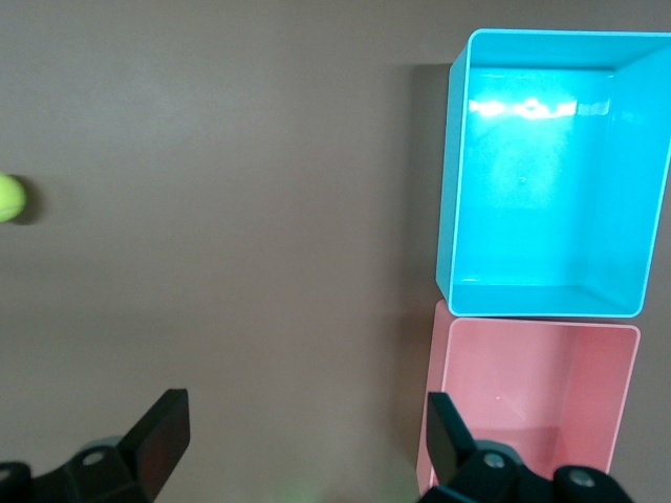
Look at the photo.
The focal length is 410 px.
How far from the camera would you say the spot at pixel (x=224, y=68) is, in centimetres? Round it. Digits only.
52

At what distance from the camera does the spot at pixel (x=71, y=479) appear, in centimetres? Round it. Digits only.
10

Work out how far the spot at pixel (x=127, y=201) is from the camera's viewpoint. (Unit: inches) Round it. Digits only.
22

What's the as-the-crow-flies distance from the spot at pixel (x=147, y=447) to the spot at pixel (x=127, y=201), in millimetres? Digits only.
515

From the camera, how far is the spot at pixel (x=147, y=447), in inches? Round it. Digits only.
5

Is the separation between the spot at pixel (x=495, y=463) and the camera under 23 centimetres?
yes

